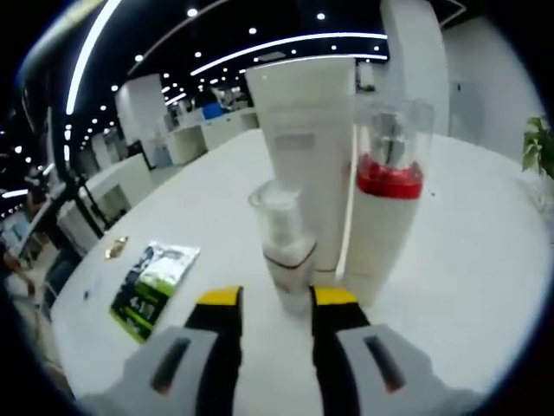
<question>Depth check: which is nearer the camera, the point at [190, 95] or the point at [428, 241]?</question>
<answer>the point at [428, 241]</answer>
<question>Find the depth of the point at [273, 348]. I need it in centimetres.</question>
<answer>12.6 cm</answer>
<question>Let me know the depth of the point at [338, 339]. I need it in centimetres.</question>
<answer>5.3 cm</answer>
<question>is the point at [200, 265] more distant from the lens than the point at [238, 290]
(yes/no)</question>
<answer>yes</answer>
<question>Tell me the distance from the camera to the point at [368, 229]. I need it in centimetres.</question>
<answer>9.3 cm</answer>
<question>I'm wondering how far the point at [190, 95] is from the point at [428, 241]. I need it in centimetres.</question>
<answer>618.0 cm</answer>
